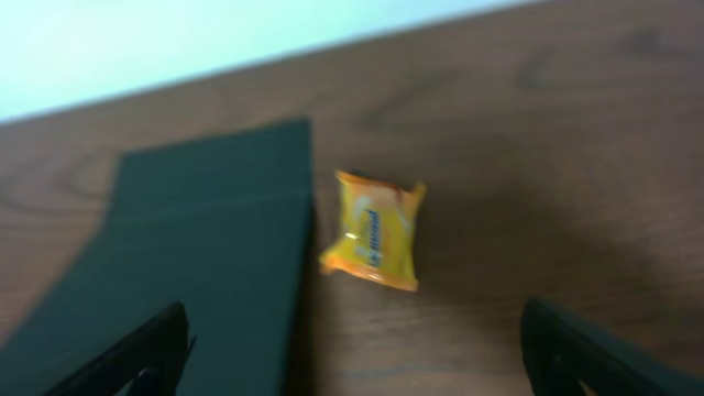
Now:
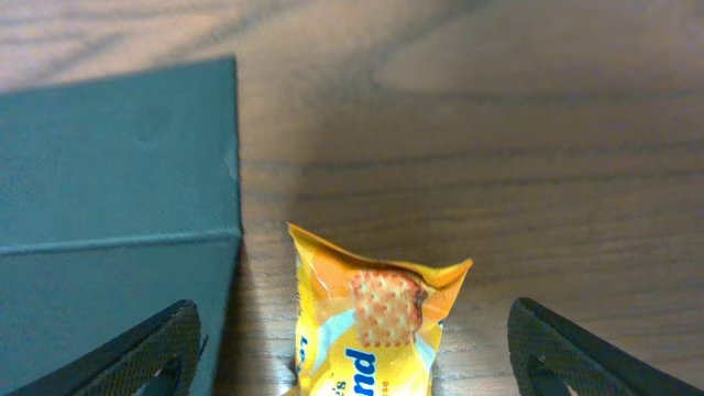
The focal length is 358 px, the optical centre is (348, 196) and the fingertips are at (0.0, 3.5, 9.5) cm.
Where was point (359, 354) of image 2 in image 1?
[371, 212]
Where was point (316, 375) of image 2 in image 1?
[352, 225]
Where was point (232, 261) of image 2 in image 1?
[307, 201]
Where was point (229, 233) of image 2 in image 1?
[304, 192]
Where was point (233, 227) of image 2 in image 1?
[307, 189]
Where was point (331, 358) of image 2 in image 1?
[359, 214]
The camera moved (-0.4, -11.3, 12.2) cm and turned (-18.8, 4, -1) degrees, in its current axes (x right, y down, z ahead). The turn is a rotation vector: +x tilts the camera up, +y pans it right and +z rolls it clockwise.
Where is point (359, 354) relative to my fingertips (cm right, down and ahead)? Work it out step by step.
Match in image 1: (371, 212)
Lens distortion: small
Without the rotation = (371, 212) rotated by (18.8, -4, 1) degrees = (347, 92)
Shift in y = 92 − 354 = -262 px
Pixels from centre = 92 − 196 = -104 px
Depth = (focal length × move down − pixels from centre × move ahead) ÷ shift = (358 × (-11.3) − (-104) × 12.2) ÷ (-262) = (-4045.4 − (-1268.8)) ÷ (-262) = -2776.6 ÷ (-262) = 10.6 cm
Right of the camera = (x − centre x) × depth ÷ focal length = (359 − 348) × 10.6 ÷ 358 = 0.3 cm
Down from the camera = (y − centre y) × depth ÷ focal length = (354 − 196) × 10.6 ÷ 358 = 4.7 cm
From the fingertips = (right, down, depth) − fingertips = (0.3, 4.7, 10.6) − (0.0, 3.5, 9.5) = (0.3, 1.2, 1.1) cm
If I closed now, would that point be between the fingertips? maybe
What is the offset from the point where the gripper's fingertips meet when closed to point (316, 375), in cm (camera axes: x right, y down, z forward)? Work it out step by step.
Match in image 1: (352, 225)
Lens distortion: small
Without the rotation = (352, 225) rotated by (18.8, -4, 1) degrees = (327, 105)
Shift in y = 105 − 375 = -270 px
Pixels from centre = 105 − 196 = -91 px
Depth = (focal length × move down − pixels from centre × move ahead) ÷ shift = (358 × (-11.3) − (-91) × 12.2) ÷ (-270) = (-4045.4 − (-1110.2)) ÷ (-270) = -2935.2 ÷ (-270) = 10.9 cm
Right of the camera = (x − centre x) × depth ÷ focal length = (316 − 348) × 10.9 ÷ 358 = -1.0 cm
Down from the camera = (y − centre y) × depth ÷ focal length = (375 − 196) × 10.9 ÷ 358 = 5.5 cm
From the fingertips = (right, down, depth) − fingertips = (-1.0, 5.5, 10.9) − (0.0, 3.5, 9.5) = (-1.0, 2.0, 1.4) cm
If I closed now, would that point be between the fingertips? no
